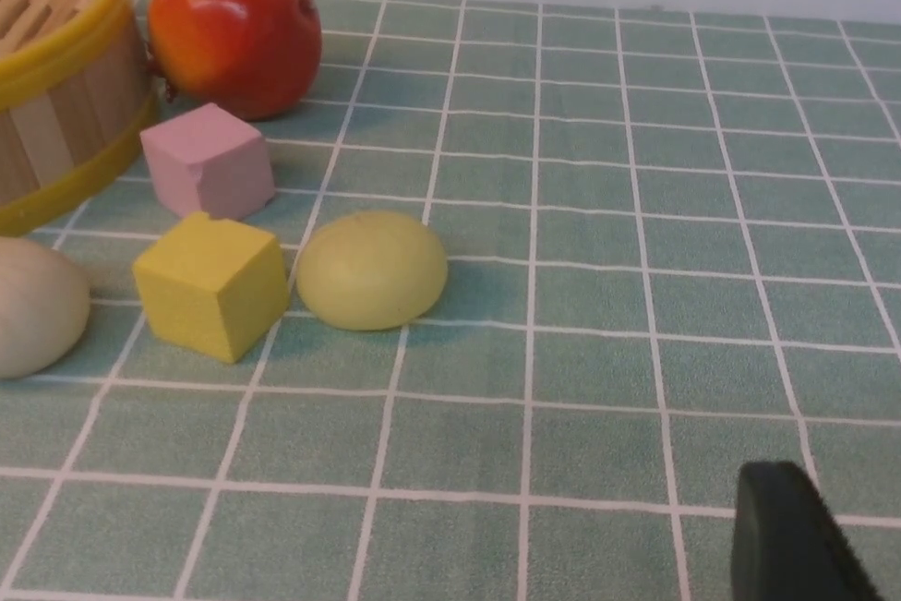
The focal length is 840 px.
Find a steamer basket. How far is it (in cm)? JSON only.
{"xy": [38, 92], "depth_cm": 33.0}
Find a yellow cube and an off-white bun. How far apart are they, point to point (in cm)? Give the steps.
Yellow cube: at (210, 272), depth ≈ 28.6 cm
Off-white bun: at (6, 289), depth ≈ 27.4 cm
Offset across the image ≈ 6.3 cm
Depth offset = 28.6 − 27.4 = 1.2 cm
Total distance = √(offset across the image² + depth offset²) = √(6.3² + 1.2²) = 6.4 cm
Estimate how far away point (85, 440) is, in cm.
27.6
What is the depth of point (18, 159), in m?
0.336
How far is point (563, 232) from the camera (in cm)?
37.7
